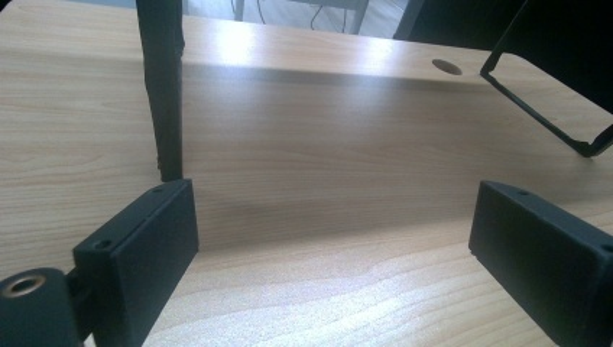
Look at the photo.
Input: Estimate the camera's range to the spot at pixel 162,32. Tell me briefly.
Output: It's 4.6 in away.
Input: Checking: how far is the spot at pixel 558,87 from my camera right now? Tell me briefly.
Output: It's roughly 21.0 in from the lens.
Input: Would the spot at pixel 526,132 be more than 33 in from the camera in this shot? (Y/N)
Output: N
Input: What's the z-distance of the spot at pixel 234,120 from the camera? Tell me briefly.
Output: Estimated at 10.8 in.
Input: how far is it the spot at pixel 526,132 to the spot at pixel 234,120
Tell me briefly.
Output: It's about 13.6 in.
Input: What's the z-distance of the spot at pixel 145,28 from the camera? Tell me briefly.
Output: I'd say 4.5 in.
